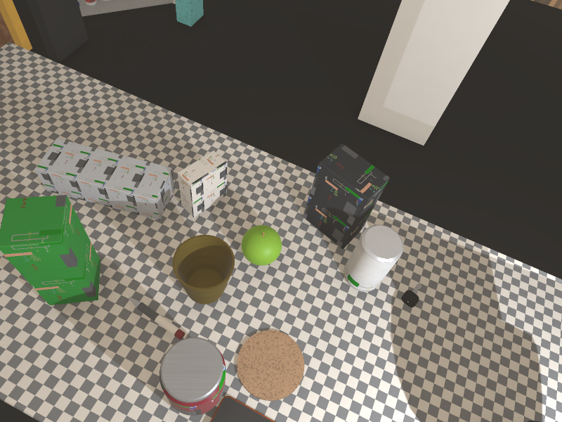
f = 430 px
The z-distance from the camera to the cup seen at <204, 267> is 0.716 metres.
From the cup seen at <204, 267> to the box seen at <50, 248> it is 0.251 metres.
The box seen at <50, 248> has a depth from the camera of 0.524 metres.
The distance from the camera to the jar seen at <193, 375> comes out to 0.532 metres.
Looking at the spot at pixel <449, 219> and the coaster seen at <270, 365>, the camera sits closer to the coaster seen at <270, 365>.
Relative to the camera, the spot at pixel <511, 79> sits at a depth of 2.250 metres.
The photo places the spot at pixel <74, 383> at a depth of 0.604 metres.
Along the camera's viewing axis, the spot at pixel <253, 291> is 0.712 metres out.
